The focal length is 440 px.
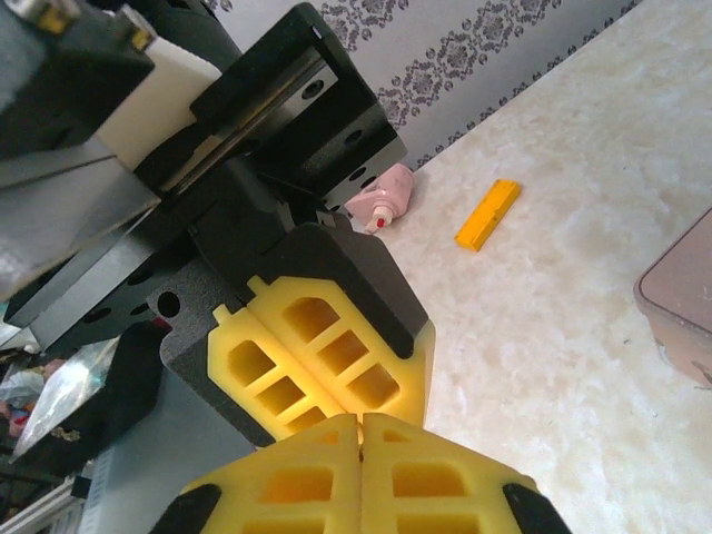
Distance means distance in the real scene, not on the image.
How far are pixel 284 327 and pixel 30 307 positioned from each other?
2.65 inches

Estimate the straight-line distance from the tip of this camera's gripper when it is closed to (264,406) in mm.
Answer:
28

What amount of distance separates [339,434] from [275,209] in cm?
4.9

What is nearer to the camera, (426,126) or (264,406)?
(264,406)

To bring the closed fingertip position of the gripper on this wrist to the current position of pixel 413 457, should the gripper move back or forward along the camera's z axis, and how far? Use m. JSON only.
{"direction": "back", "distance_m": 0.022}

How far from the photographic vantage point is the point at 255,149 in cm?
11.0

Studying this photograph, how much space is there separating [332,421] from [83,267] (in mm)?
72

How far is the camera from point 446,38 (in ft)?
1.98

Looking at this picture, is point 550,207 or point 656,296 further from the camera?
point 550,207

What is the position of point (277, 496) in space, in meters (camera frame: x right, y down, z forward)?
(-0.013, 0.038, 0.073)

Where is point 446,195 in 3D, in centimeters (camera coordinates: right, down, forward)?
(11.8, -10.0, 57.1)

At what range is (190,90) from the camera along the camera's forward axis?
0.09m

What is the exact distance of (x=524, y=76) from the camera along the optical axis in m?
0.66

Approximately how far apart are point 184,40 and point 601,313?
0.37 meters

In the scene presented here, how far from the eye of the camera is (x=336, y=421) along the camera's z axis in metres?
0.09

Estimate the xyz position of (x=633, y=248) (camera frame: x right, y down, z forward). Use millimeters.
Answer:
(243, -20, 381)

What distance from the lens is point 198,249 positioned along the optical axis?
0.10m

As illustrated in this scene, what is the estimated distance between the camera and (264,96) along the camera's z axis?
0.320 ft

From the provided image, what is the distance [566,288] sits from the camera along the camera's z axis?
396 millimetres

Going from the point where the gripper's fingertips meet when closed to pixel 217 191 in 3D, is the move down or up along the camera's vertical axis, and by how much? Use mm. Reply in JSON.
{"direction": "up", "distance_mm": 53}

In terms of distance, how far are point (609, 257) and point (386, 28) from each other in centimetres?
41.1

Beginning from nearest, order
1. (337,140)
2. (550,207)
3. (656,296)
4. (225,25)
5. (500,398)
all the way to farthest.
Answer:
1. (337,140)
2. (656,296)
3. (500,398)
4. (550,207)
5. (225,25)

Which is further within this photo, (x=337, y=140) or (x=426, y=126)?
(x=426, y=126)

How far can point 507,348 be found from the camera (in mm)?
396

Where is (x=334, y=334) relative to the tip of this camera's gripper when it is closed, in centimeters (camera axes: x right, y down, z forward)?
(-0.6, -2.1, 0.6)

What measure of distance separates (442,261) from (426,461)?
44.8 centimetres

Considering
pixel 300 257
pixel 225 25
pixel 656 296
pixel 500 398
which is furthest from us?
pixel 225 25
